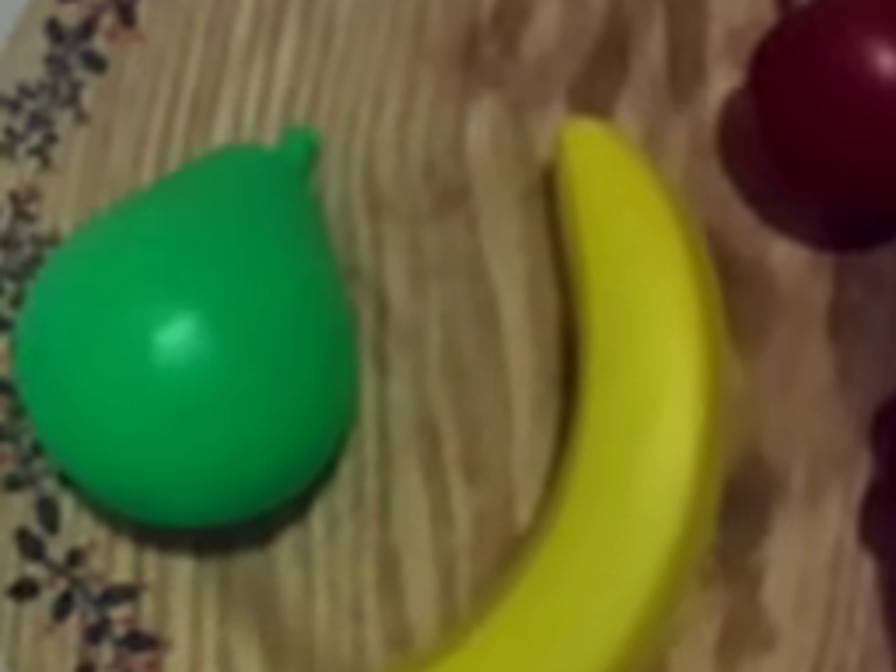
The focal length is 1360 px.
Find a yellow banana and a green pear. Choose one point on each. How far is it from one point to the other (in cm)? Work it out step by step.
Yellow banana: at (593, 495), depth ≈ 26.0 cm
Green pear: at (183, 355), depth ≈ 24.6 cm
Difference in the image plane ≈ 8.2 cm
Depth difference = 26.0 - 24.6 = 1.4 cm
Distance = sqrt(difference in the image plane^2 + depth difference^2) = sqrt(8.2^2 + 1.4^2) = 8.3 cm
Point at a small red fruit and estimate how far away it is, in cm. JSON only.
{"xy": [866, 96], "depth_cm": 24.3}
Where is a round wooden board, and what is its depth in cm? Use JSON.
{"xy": [470, 26], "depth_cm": 30.3}
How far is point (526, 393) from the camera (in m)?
0.297
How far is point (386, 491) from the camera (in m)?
0.300
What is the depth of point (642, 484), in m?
0.257
